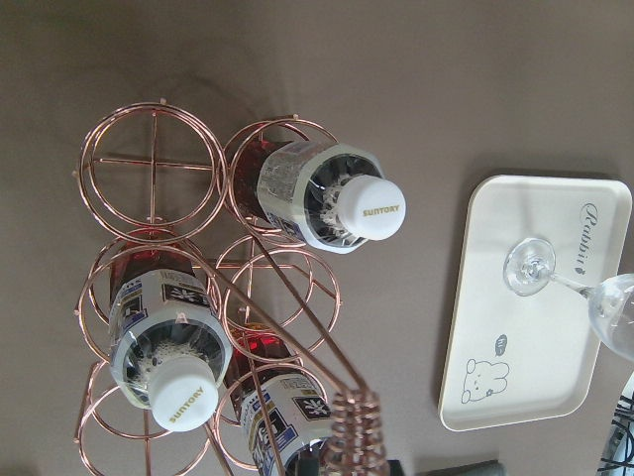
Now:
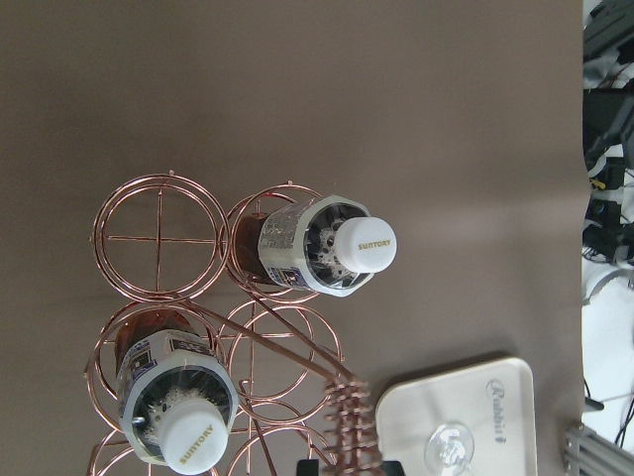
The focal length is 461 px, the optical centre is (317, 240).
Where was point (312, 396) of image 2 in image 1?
hidden
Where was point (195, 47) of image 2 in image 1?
out of view
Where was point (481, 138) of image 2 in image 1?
out of view
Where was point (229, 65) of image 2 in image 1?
out of view
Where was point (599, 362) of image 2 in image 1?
out of view
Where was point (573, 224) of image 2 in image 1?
out of view
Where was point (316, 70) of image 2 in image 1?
out of view
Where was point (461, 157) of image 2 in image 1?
out of view
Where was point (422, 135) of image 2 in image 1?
out of view
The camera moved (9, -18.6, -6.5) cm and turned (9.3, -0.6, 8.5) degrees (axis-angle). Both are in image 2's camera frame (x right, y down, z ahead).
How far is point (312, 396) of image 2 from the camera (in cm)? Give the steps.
In image 1: hidden, so can't triangulate
Depth ≈ 53.0 cm
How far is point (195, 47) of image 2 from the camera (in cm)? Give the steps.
In image 1: out of view, so can't triangulate
Depth ≈ 45.5 cm
